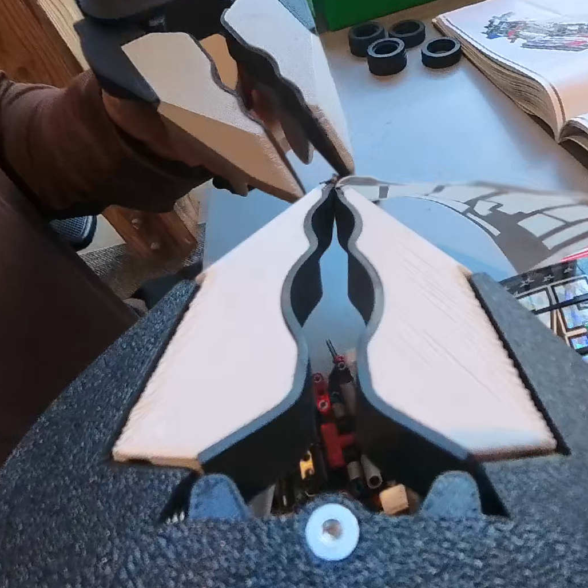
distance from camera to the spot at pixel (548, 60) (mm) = 366
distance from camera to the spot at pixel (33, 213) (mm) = 337
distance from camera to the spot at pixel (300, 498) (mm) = 246
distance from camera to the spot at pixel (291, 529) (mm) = 56
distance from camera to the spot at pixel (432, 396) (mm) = 73
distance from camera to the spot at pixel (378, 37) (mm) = 492
